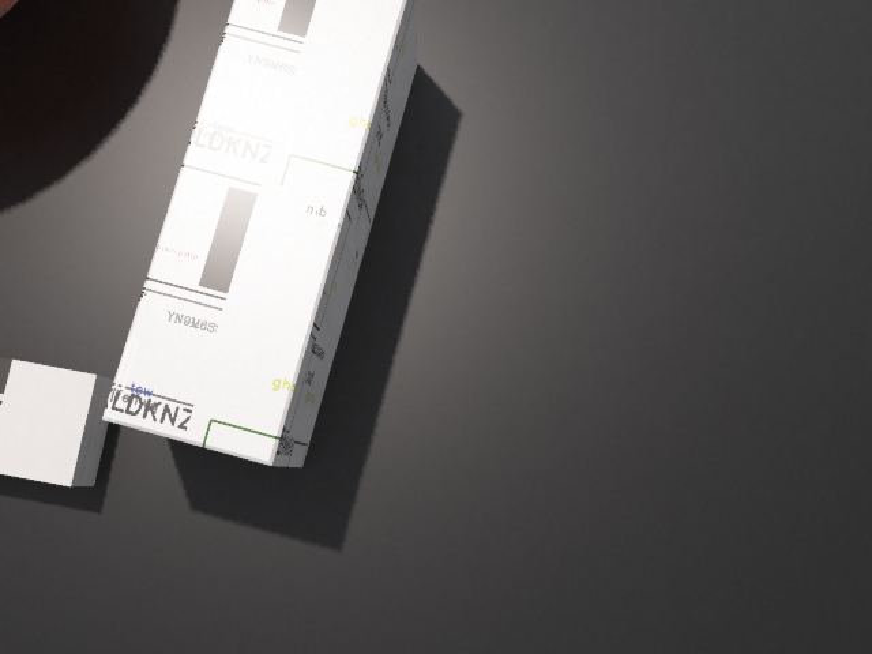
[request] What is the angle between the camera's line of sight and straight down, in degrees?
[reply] 8
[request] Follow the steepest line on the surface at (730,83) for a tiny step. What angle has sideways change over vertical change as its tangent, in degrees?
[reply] 90
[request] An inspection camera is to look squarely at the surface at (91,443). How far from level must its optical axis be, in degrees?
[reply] 0
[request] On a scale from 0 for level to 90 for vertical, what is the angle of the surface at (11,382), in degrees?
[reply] 0
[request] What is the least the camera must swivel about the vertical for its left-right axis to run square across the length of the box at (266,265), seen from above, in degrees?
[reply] 16
